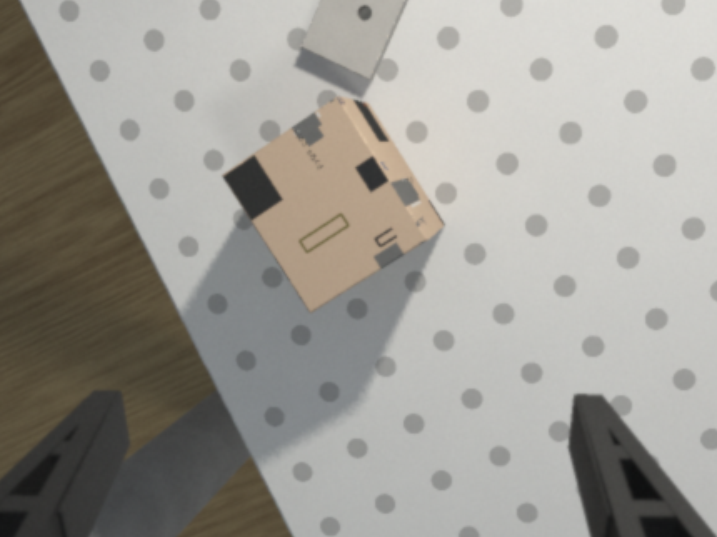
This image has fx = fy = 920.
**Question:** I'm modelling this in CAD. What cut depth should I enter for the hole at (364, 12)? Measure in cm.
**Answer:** 0.8 centimetres

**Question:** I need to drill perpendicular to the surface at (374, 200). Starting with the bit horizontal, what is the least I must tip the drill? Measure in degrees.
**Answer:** 90°

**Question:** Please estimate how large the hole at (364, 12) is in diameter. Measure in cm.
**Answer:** 0.7 centimetres

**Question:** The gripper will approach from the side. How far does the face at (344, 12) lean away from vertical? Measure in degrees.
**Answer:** 90°

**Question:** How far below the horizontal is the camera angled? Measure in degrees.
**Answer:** 76°

